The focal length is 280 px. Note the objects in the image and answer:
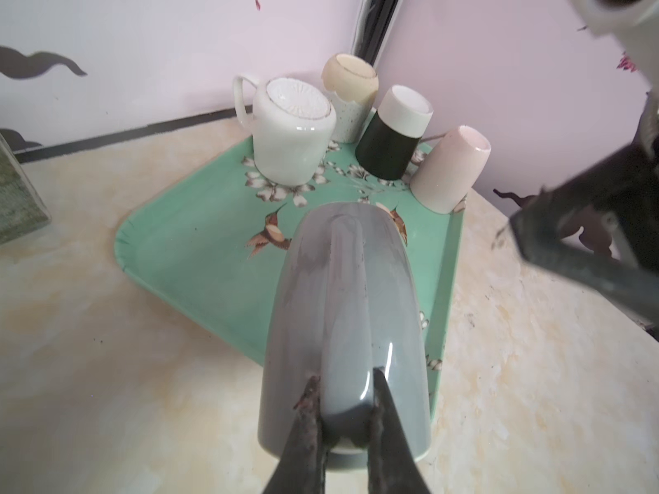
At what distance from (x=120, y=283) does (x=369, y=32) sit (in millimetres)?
599

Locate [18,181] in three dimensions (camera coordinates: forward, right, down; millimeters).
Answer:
(205, -221, -44)

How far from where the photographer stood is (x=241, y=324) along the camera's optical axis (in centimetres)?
24.2

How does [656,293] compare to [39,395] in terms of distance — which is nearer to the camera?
[656,293]

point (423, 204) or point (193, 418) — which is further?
point (423, 204)

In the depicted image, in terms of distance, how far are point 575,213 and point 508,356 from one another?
11.42 inches

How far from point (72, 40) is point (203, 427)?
35.6 centimetres

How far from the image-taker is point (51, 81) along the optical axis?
0.28 m

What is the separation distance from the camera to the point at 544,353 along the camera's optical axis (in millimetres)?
333

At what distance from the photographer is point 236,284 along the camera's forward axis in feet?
0.85

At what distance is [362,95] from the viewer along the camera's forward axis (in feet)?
1.26

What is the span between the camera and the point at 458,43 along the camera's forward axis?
0.48 meters

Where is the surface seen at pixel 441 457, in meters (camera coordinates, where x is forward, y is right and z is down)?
(0.235, 0.095, 0.165)

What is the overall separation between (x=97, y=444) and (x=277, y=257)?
0.570 feet

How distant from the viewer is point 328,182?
0.38 m

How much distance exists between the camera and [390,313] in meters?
0.11

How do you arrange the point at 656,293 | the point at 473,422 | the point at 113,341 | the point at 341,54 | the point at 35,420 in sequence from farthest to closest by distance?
the point at 341,54 → the point at 473,422 → the point at 113,341 → the point at 35,420 → the point at 656,293

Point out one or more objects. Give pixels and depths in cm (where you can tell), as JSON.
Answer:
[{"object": "grey mug", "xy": [343, 299]}, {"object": "green floral tray", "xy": [180, 256], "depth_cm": 25.7}]
